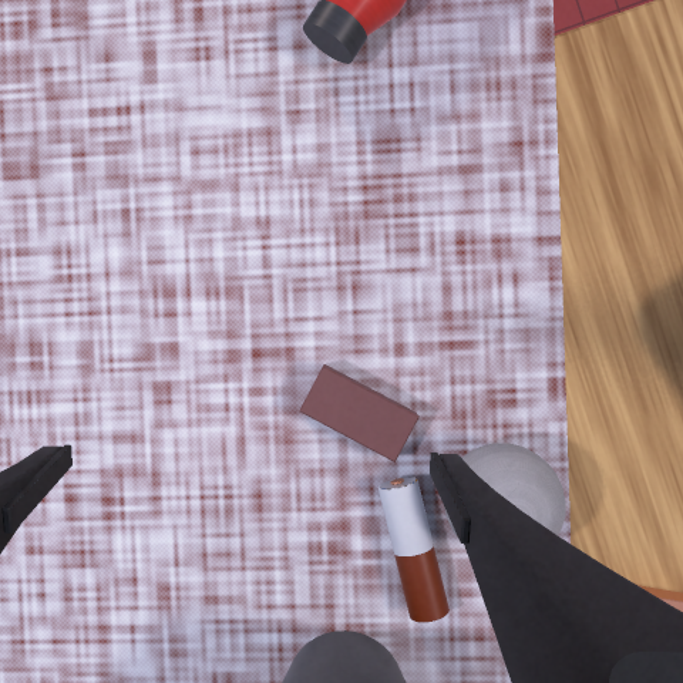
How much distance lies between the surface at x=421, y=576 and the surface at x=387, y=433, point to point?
~74 mm

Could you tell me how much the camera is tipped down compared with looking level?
~89°

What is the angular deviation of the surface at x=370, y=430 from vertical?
~90°

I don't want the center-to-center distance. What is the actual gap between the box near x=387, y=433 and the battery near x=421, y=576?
~11 mm

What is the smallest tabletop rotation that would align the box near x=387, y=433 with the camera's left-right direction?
~28°

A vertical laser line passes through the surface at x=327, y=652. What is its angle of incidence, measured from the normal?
~82°

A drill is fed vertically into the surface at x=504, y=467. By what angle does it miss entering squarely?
~49°

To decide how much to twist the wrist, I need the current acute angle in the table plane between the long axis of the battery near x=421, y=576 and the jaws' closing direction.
~75°

